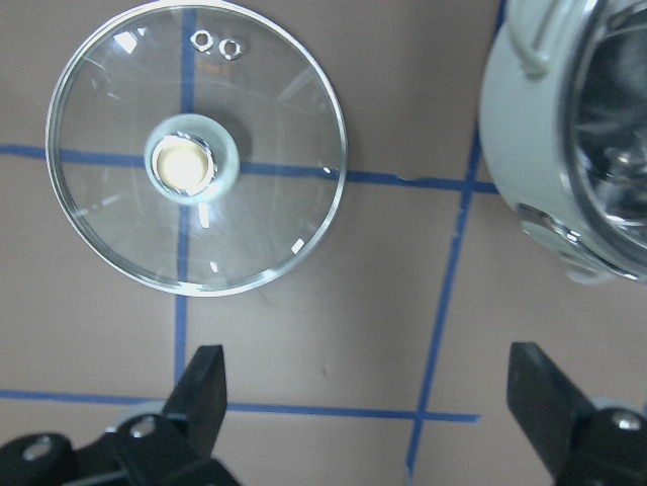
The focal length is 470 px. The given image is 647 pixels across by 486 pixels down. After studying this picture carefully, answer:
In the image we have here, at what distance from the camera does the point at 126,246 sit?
1.329 ft

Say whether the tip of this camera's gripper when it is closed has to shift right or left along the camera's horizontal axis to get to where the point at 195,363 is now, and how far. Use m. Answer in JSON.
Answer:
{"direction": "left", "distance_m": 0.048}

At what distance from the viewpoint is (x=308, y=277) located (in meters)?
0.42

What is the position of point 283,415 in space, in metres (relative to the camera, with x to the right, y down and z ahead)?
(-0.047, 0.171, 0.465)

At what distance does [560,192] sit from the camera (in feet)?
0.90

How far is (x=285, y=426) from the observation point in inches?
18.45

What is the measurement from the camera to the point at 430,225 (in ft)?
1.36

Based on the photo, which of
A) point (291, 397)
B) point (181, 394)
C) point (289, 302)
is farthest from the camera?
point (291, 397)

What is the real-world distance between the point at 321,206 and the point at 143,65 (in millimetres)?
177

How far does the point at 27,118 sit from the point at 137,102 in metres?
0.09

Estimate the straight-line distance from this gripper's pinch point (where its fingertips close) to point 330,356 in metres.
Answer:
0.30

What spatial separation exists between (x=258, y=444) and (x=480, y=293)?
265 millimetres

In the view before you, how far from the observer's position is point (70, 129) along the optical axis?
37.4cm

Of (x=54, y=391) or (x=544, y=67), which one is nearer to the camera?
(x=544, y=67)

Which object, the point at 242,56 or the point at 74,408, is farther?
the point at 74,408

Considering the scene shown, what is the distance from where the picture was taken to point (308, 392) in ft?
1.50

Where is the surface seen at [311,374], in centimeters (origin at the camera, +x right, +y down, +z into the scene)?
(-1.9, 12.7, 45.3)

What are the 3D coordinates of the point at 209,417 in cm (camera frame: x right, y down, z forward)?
(-3.3, 4.7, 12.7)

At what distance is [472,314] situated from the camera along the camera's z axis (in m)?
0.44

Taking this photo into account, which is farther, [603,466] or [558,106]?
[558,106]

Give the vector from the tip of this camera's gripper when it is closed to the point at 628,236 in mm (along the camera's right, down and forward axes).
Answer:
(167, -42, 124)

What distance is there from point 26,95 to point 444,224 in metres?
0.35

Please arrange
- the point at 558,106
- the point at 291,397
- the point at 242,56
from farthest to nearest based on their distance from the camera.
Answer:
the point at 291,397, the point at 242,56, the point at 558,106

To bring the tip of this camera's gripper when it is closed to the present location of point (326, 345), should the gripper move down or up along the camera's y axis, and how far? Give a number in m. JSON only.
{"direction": "down", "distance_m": 0.059}

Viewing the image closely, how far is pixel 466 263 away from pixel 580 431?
0.33 metres

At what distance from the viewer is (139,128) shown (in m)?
0.38

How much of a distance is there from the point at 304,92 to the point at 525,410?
305 millimetres
